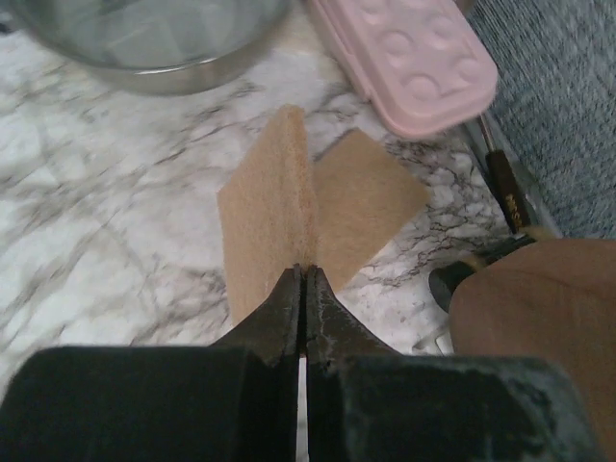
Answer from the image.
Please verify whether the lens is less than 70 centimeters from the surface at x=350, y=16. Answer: yes
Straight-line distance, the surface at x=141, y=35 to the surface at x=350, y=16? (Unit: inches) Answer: 8.7 inches
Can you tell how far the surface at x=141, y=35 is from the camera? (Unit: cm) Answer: 39.3 centimeters
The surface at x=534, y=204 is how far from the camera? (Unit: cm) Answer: 39.9 centimeters
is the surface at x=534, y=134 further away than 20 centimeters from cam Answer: yes
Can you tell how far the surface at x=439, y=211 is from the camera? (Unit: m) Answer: 0.362 meters
